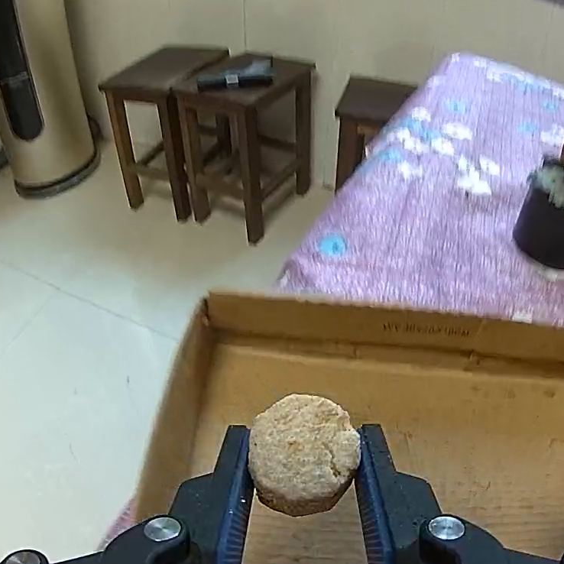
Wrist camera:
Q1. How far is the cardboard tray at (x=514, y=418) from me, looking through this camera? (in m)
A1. 0.215 m

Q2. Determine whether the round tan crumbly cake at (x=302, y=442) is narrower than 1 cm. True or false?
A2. False

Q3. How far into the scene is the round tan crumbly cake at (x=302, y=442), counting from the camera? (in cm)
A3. 10.2 cm

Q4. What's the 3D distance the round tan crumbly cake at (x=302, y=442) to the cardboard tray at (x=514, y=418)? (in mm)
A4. 156 mm

